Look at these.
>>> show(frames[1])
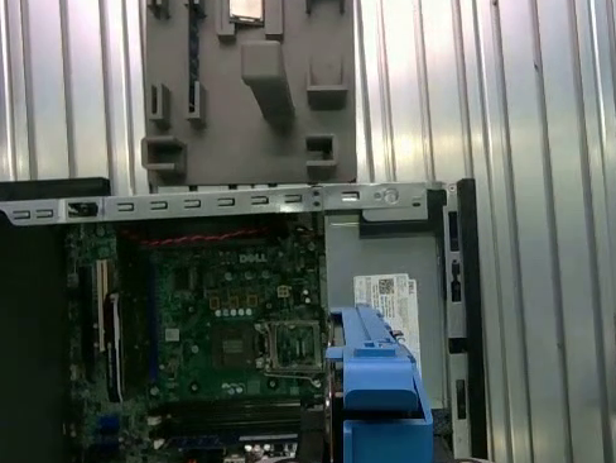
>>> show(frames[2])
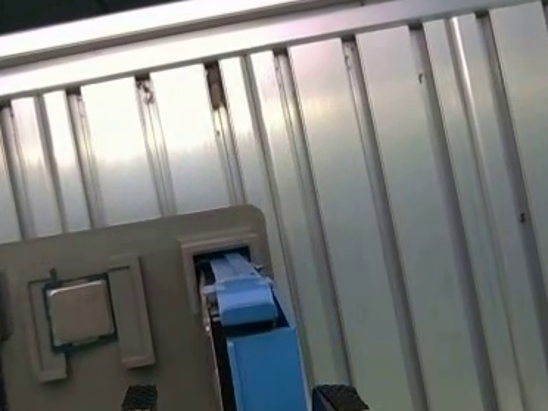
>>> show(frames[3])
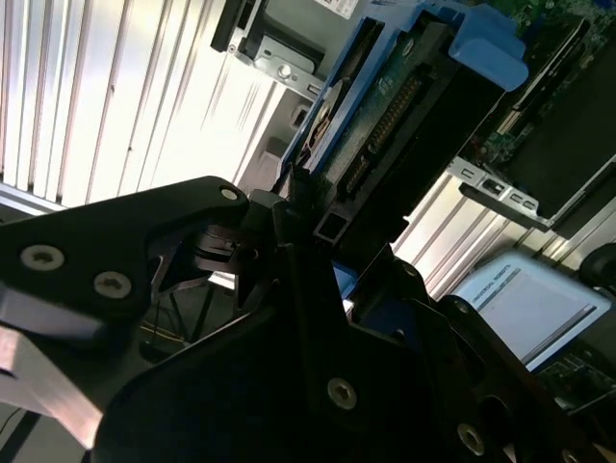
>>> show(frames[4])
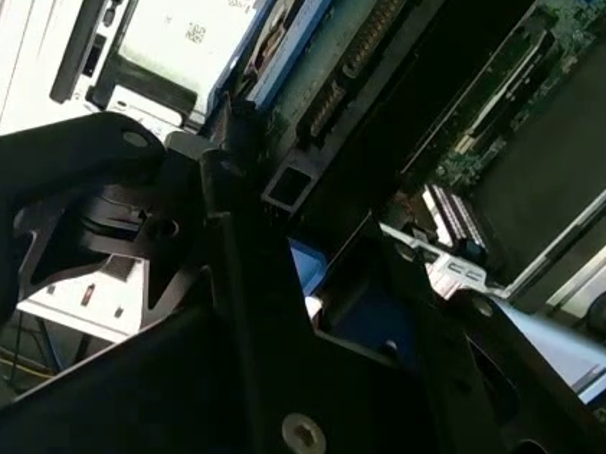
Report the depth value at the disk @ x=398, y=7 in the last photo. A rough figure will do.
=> Somewhere near 10 cm.
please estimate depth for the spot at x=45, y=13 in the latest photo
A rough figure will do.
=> Close to 45 cm.
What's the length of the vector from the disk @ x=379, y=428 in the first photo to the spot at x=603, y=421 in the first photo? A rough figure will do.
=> Roughly 49 cm in a straight line.
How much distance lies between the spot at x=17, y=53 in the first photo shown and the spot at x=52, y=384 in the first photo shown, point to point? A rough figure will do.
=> Straight line: 33 cm.
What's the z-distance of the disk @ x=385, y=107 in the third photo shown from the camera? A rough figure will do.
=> I'd say 11 cm.
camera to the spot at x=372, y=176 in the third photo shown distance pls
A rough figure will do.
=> Around 11 cm.
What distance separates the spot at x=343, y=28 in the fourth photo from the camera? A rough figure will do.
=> The depth is 12 cm.
